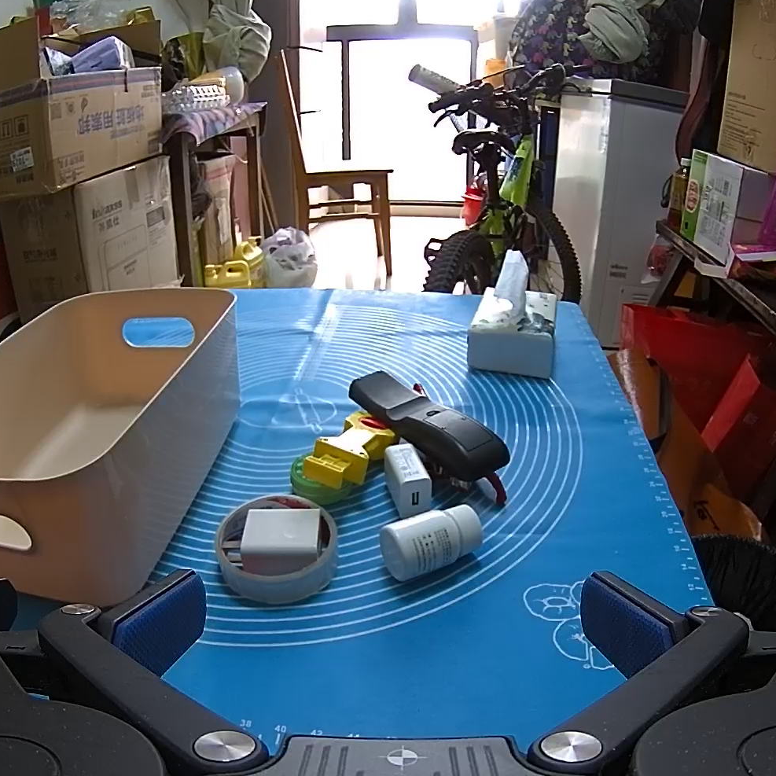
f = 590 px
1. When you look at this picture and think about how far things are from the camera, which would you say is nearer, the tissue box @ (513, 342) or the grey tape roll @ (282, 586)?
grey tape roll
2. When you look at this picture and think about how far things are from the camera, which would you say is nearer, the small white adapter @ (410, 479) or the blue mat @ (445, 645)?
blue mat
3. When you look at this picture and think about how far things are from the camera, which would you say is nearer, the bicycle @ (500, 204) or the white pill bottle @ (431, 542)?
white pill bottle
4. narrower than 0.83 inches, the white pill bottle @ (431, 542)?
no
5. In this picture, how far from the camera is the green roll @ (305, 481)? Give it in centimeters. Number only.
43
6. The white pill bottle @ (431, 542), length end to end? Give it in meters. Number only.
0.07
